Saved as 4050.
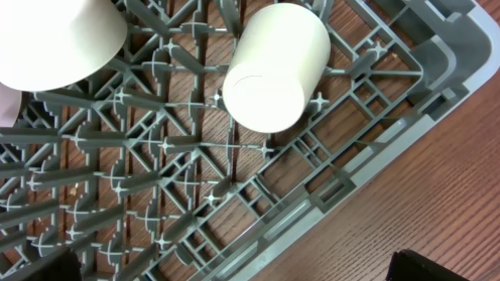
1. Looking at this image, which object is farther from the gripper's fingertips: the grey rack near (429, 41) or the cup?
the grey rack
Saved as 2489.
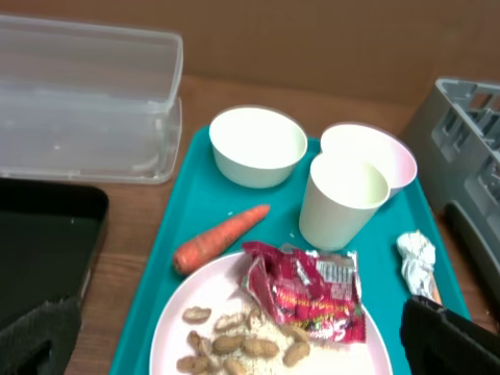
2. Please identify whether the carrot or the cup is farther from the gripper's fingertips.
the cup
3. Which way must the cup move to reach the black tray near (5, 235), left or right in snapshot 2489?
left
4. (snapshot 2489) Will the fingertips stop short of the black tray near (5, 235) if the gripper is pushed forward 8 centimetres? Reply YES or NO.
YES
